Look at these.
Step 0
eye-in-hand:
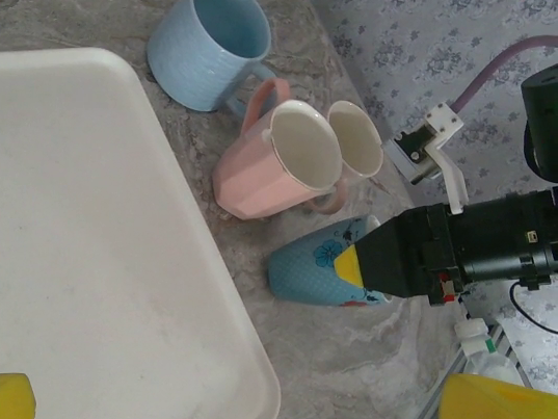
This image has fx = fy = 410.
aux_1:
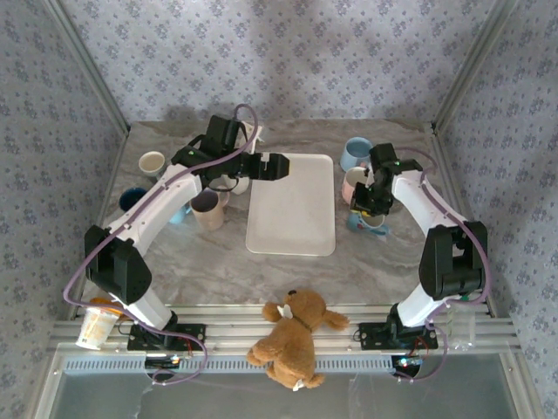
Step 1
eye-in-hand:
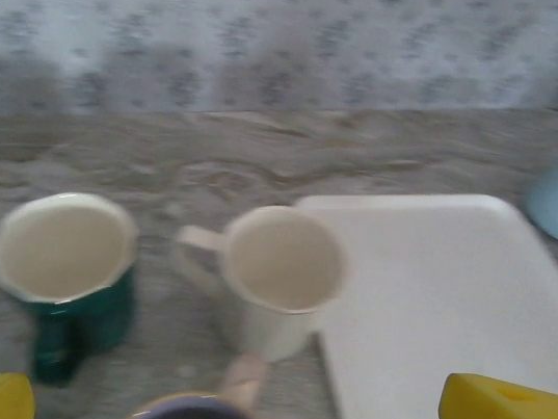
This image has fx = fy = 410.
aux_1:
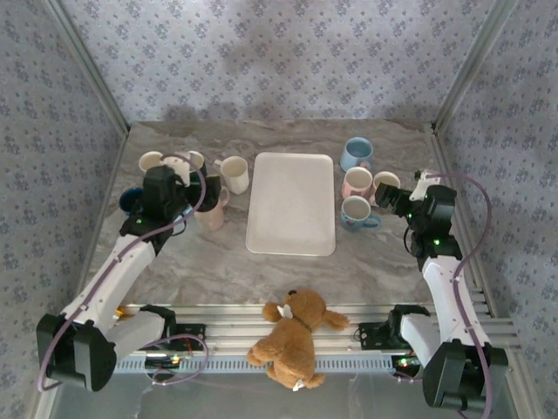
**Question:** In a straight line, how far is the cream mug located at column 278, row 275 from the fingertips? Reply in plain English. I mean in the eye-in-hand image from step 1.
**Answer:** Distance from the fingertips to the cream mug located at column 278, row 275: 19.1 centimetres.

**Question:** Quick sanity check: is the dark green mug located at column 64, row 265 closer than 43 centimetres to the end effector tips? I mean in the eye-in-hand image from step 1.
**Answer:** Yes.

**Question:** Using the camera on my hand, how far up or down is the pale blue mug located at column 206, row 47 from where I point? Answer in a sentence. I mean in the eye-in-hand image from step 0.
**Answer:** To line the gripper up with the pale blue mug located at column 206, row 47 in its own frame, it must move 7.4 centimetres up.

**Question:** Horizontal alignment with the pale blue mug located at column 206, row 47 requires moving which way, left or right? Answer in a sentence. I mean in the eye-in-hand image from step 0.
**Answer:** Relative to the end effector, the pale blue mug located at column 206, row 47 falls on the left.

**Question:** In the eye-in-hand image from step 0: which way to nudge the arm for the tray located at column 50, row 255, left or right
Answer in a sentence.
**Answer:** The side of the gripper that the tray located at column 50, row 255 is on is the left.

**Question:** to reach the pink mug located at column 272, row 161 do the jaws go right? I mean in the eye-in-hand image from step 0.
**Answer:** Yes.

